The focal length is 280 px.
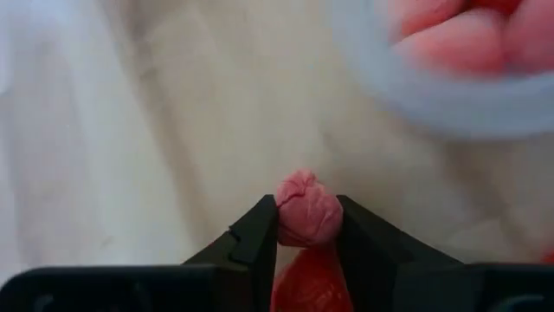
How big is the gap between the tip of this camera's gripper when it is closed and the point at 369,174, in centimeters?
2.8

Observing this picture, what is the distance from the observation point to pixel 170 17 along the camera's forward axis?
15.2 centimetres

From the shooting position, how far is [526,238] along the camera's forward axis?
0.09m

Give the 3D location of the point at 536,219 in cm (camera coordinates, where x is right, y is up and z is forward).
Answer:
(8.7, -2.1, 9.4)

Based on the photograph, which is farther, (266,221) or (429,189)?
(429,189)

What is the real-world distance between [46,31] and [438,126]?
235 millimetres

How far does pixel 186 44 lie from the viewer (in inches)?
5.76

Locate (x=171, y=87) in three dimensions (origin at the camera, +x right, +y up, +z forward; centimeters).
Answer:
(-5.6, 3.7, 14.5)

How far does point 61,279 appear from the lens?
0.114 ft

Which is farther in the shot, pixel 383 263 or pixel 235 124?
pixel 235 124

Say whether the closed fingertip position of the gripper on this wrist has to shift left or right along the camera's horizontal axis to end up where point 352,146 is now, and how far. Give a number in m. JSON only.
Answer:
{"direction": "right", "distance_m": 0.020}

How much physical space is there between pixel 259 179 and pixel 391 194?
0.05 meters

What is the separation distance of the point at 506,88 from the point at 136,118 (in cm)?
16.6

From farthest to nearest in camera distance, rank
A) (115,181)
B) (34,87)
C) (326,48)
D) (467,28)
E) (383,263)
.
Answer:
(34,87), (115,181), (326,48), (467,28), (383,263)

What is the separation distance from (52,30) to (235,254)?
206 millimetres

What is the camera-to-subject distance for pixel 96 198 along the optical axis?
0.15 meters

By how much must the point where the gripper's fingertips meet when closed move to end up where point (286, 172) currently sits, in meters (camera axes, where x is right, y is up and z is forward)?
(-0.007, 0.013, 0.010)

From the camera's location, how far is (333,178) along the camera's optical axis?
0.375ft

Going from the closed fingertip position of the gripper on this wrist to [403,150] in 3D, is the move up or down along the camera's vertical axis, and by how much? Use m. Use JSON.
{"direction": "up", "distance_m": 0.022}

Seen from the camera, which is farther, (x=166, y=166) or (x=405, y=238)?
(x=166, y=166)

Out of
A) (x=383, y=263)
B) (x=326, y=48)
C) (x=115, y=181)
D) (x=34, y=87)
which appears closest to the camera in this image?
(x=383, y=263)

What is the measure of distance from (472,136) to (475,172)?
1.3 cm

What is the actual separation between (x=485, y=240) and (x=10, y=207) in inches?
9.47

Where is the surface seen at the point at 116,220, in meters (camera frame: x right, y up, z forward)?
(-0.083, -0.032, 0.142)

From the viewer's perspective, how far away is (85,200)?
14.9cm

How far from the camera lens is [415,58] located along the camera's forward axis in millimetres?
89

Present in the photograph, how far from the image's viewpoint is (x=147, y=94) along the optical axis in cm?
14.8
